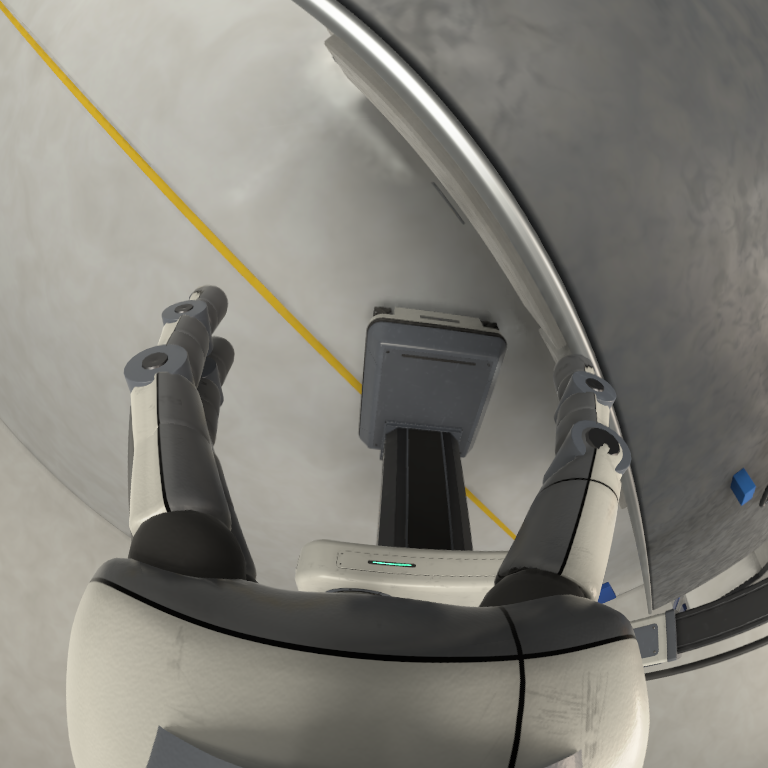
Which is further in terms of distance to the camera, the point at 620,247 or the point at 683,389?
the point at 683,389

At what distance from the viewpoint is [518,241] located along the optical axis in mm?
208

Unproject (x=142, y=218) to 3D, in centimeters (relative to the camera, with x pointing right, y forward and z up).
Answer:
(-101.2, 105.0, 69.4)

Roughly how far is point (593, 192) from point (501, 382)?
128.7cm

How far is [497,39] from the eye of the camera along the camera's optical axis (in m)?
0.132

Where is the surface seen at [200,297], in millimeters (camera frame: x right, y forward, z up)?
(-65, 106, 31)

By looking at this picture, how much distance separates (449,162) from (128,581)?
0.719 m

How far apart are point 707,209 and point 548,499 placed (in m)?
0.320

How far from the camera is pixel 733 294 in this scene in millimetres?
206

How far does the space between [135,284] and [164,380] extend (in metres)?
1.662

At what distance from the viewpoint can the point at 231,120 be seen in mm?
852

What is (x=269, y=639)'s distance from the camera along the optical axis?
0.083ft

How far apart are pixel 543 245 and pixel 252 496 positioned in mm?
2245

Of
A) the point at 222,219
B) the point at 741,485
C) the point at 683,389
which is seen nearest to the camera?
the point at 683,389

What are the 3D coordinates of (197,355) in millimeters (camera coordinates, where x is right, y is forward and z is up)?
(-51, 84, 8)

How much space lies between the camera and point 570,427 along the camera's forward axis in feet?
0.290

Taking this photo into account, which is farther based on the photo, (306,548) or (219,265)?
(219,265)

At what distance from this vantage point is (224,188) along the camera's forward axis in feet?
3.290

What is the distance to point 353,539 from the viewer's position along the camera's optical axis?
89.01 inches

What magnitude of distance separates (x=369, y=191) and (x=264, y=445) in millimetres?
1361

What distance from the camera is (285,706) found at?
19 mm

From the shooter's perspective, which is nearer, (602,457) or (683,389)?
(602,457)

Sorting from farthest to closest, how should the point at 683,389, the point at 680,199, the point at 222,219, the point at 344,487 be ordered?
the point at 344,487
the point at 222,219
the point at 683,389
the point at 680,199
